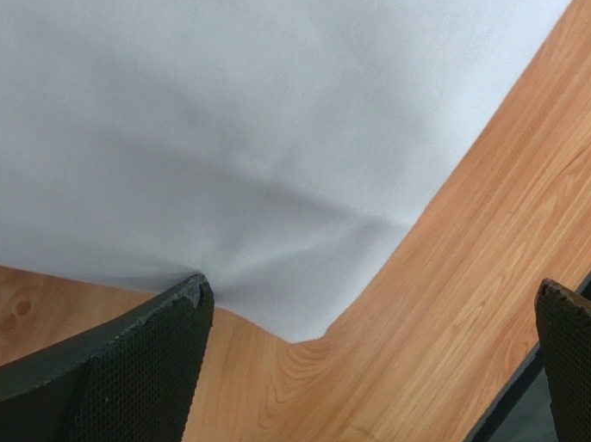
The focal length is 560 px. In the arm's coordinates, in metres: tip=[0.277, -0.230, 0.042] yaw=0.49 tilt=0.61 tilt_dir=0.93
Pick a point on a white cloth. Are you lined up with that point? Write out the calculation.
White cloth: at (154, 93)
Where the gripper would land if lowered vertically: (343, 261)
Gap right in the image ≈ -0.040 m
Gap up in the image ≈ 0.060 m
Image right, in the arm's axes = (cos(yaw), sin(yaw)) = (cos(0.49), sin(0.49)) = (0.882, 0.471)
Image up, in the arm's axes = (-sin(yaw), cos(yaw)) = (-0.471, 0.882)
Move = gap right × image right + gap up × image up = -0.040 × (0.882, 0.471) + 0.060 × (-0.471, 0.882) = (-0.064, 0.034) m
Goal = tip + move = (0.277, -0.230) + (-0.064, 0.034) = (0.213, -0.196) m
Length of the move = √((-0.064)² + 0.034²) = 0.072 m
Lined up (within 0.02 m)? 0.072 ≥ 0.02, so no
